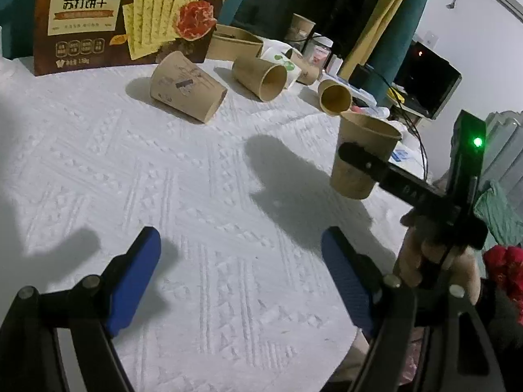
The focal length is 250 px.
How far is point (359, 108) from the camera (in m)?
0.59
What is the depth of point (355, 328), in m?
0.18
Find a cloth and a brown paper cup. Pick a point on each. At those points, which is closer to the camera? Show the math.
Cloth: pixel (45, 174), depth ≈ 18.0 cm
Brown paper cup: pixel (178, 83), depth ≈ 28.5 cm
Compare the depths: 18.0 < 28.5
Closer to the camera: cloth
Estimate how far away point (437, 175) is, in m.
1.70
